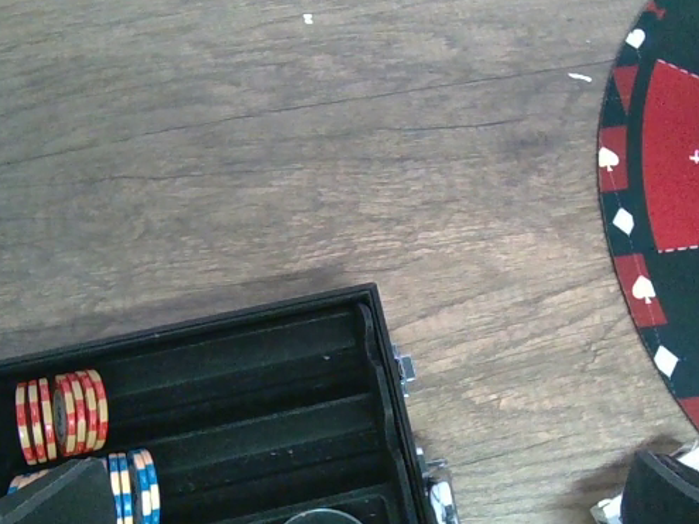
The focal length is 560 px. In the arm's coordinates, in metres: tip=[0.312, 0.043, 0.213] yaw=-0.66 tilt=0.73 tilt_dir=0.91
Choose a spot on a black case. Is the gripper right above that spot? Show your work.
Black case: pixel (267, 411)
Spot straight below the gripper: (367, 470)
Gap right in the image ≈ -0.052 m
Gap up in the image ≈ 0.029 m
Image right, in the arm's axes = (cos(yaw), sin(yaw)) = (cos(-0.66), sin(-0.66)) = (0.790, -0.613)
Image up, in the arm's axes = (-sin(yaw), cos(yaw)) = (0.613, 0.790)
Move = gap right × image right + gap up × image up = -0.052 × (0.790, -0.613) + 0.029 × (0.613, 0.790) = (-0.023, 0.055) m
Goal = tip + move = (0.312, 0.043) + (-0.023, 0.055) = (0.289, 0.098) m
Length of the move = √((-0.023)² + 0.055²) = 0.060 m
Lined up (within 0.02 m)? 0.060 ≥ 0.02, so no
